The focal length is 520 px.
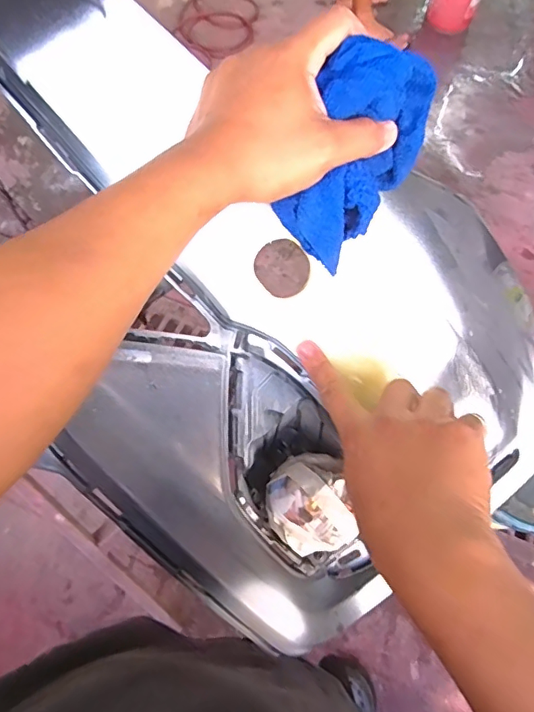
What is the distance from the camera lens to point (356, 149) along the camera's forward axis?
338 millimetres

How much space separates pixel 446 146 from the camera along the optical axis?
1.971 metres

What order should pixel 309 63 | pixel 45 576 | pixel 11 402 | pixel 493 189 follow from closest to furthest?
pixel 11 402 → pixel 309 63 → pixel 45 576 → pixel 493 189

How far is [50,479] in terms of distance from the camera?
4.502ft

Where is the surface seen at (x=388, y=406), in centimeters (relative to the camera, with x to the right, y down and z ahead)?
(8.6, 3.6, 36.6)

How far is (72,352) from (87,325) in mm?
16

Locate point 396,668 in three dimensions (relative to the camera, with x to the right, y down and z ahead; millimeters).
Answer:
(288, 694, 1149)

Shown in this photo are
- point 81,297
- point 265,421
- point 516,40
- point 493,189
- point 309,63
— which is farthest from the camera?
point 516,40

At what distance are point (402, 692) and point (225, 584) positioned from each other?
3.090 feet

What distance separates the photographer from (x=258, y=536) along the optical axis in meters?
0.473

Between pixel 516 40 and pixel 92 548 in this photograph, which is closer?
pixel 92 548

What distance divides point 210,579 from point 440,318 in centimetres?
29.5

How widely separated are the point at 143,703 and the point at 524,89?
2.577m

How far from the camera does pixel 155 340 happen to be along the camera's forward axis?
39.1 cm

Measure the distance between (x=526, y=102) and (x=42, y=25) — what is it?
226.8 cm

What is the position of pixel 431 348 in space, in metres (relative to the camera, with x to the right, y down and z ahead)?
(0.144, -0.006, 0.454)

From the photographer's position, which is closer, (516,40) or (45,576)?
(45,576)

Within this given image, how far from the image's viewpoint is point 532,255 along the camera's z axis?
176.5 centimetres

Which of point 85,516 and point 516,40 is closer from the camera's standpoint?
point 85,516

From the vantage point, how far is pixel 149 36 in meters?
0.426

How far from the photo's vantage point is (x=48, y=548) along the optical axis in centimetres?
128.0

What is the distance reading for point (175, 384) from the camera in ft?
1.316

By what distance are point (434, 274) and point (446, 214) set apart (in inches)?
2.64
